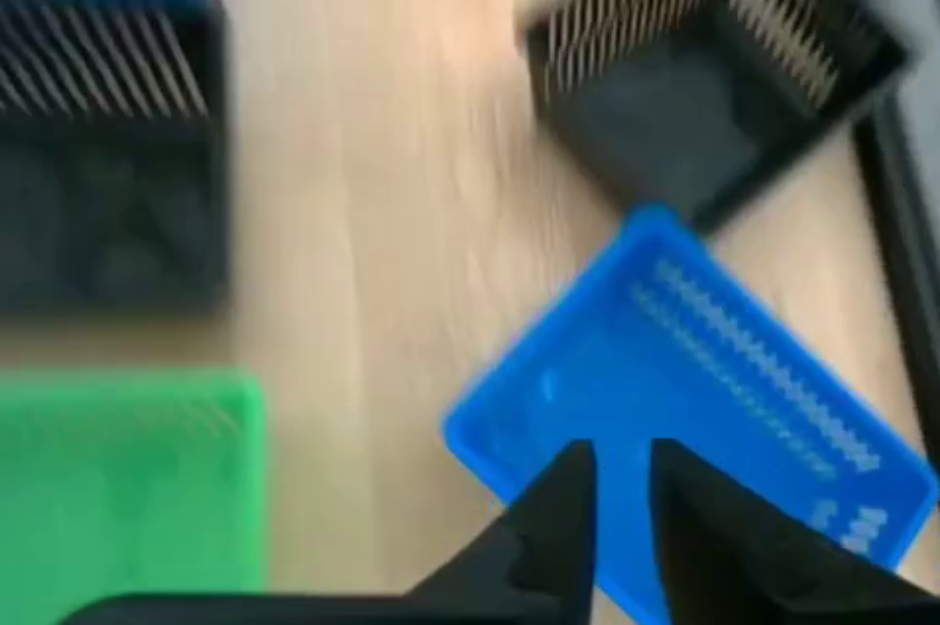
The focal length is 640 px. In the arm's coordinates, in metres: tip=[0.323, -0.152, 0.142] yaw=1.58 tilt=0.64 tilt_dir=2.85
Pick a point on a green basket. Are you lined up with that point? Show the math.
Green basket: at (95, 470)
Where the gripper would land if lowered straight down: (496, 490)
Gap right in the image ~ -0.140 m
Gap up in the image ~ 0.004 m
Image right, in the arm's axes = (cos(yaw), sin(yaw)) = (cos(1.58), sin(1.58)) = (-0.009, 1.000)
Image up, in the arm's axes = (-sin(yaw), cos(yaw)) = (-1.000, -0.009)
Move = gap right * image right + gap up * image up = -0.140 * (-0.009, 1.000) + 0.004 * (-1.000, -0.009) = (-0.003, -0.140) m
Target = tip + move = (0.323, -0.152) + (-0.003, -0.140) = (0.320, -0.292) m
Distance to move = sqrt((-0.003)**2 + (-0.140)**2) = 0.140 m
Lined up (within 0.02 m)? 0.140 >= 0.02, so no
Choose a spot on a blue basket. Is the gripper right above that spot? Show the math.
Blue basket: at (659, 358)
Where the gripper would land if lowered straight down: (496, 490)
Gap right in the image ~ 0.068 m
Gap up in the image ~ 0.056 m
Image right, in the arm's axes = (cos(yaw), sin(yaw)) = (cos(1.58), sin(1.58)) = (-0.009, 1.000)
Image up, in the arm's axes = (-sin(yaw), cos(yaw)) = (-1.000, -0.009)
Move = gap right * image right + gap up * image up = 0.068 * (-0.009, 1.000) + 0.056 * (-1.000, -0.009) = (-0.057, 0.067) m
Target = tip + move = (0.323, -0.152) + (-0.057, 0.067) = (0.266, -0.085) m
Distance to move = sqrt((-0.057)**2 + 0.067**2) = 0.088 m
Lined up (within 0.02 m)? 0.088 >= 0.02, so no
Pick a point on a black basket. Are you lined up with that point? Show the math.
Black basket: at (695, 87)
Where the gripper would land if lowered straight down: (496, 490)
Gap right in the image ~ 0.088 m
Gap up in the image ~ 0.188 m
Image right, in the arm's axes = (cos(yaw), sin(yaw)) = (cos(1.58), sin(1.58)) = (-0.009, 1.000)
Image up, in the arm's axes = (-sin(yaw), cos(yaw)) = (-1.000, -0.009)
Move = gap right * image right + gap up * image up = 0.088 * (-0.009, 1.000) + 0.188 * (-1.000, -0.009) = (-0.189, 0.086) m
Target = tip + move = (0.323, -0.152) + (-0.189, 0.086) = (0.134, -0.066) m
Distance to move = sqrt((-0.189)**2 + 0.086**2) = 0.208 m
Lined up (within 0.02 m)? 0.208 >= 0.02, so no
